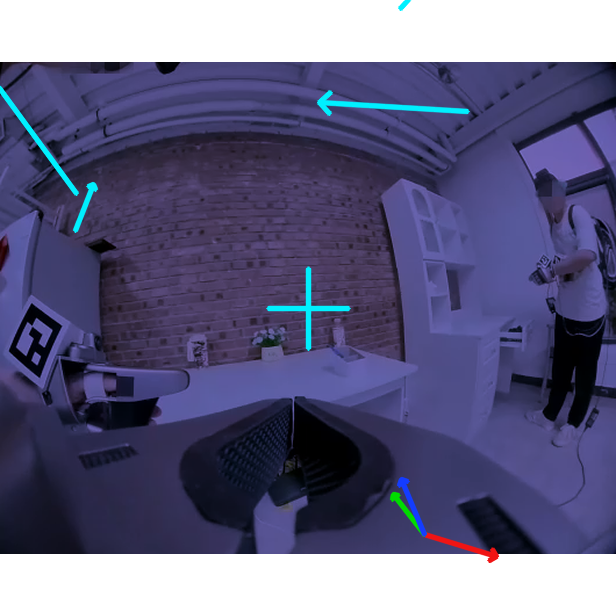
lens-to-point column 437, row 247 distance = 46 inches.
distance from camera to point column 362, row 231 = 51 inches.
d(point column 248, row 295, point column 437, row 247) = 56 inches.
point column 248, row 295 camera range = 39 inches.
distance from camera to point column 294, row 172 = 45 inches.
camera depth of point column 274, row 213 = 43 inches.
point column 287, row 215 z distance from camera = 44 inches.
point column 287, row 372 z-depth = 29 inches.
